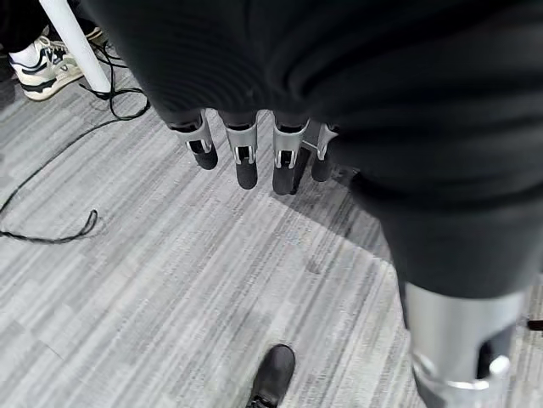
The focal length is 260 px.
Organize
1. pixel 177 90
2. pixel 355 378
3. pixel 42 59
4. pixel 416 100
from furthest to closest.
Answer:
pixel 42 59 → pixel 355 378 → pixel 177 90 → pixel 416 100

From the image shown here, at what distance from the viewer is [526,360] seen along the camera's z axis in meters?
0.61

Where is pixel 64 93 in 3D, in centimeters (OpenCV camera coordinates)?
(-62.3, -37.1, 77.5)

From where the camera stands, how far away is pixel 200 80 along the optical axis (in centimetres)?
7.0

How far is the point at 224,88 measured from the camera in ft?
0.23

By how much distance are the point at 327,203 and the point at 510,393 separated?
587mm

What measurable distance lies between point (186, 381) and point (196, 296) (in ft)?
0.54

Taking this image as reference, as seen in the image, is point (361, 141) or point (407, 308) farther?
point (407, 308)

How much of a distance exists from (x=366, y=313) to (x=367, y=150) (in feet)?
2.04

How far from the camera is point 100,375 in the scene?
520 mm

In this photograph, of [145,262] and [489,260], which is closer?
[489,260]

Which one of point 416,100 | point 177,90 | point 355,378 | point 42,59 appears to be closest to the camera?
point 416,100

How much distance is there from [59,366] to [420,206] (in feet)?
2.34

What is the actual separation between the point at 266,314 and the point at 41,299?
18.93 inches

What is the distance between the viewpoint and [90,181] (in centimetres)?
67.8

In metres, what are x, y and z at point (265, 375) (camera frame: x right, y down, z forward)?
(-0.024, 0.306, 0.524)

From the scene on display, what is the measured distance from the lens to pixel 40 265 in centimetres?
58.8

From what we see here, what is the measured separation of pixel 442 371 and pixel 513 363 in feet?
2.52

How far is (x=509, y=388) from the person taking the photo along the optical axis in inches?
22.83

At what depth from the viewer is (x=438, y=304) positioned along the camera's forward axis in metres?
0.07

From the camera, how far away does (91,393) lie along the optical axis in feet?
1.67

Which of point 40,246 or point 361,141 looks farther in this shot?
point 40,246

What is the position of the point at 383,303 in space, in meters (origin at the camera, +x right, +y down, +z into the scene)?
(0.249, 0.197, 0.626)
